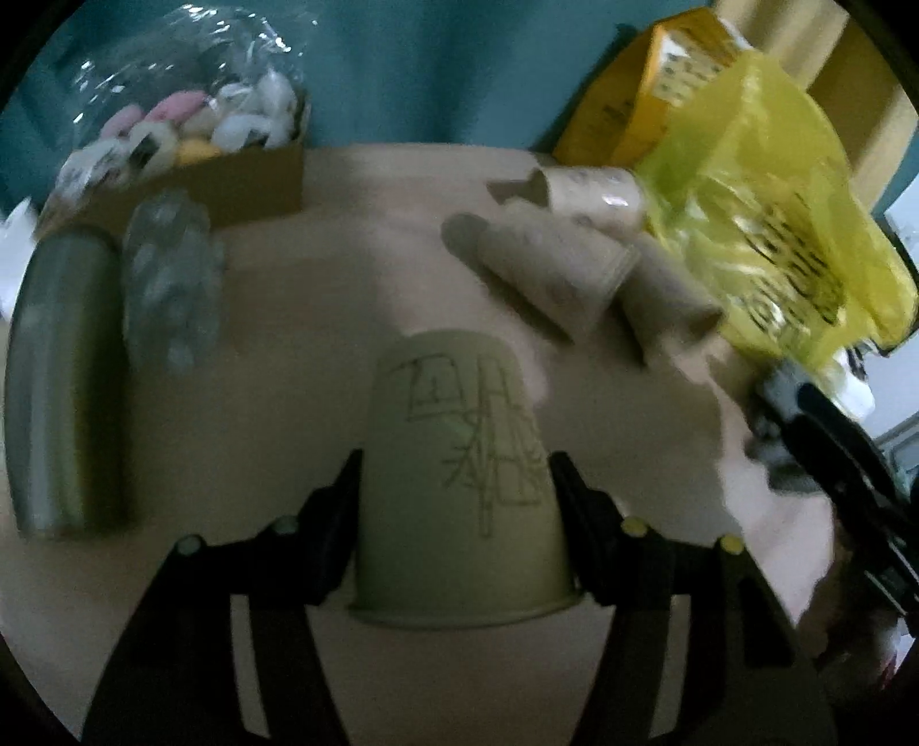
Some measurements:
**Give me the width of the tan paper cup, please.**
~5.0 cm.

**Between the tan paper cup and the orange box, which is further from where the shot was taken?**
The orange box.

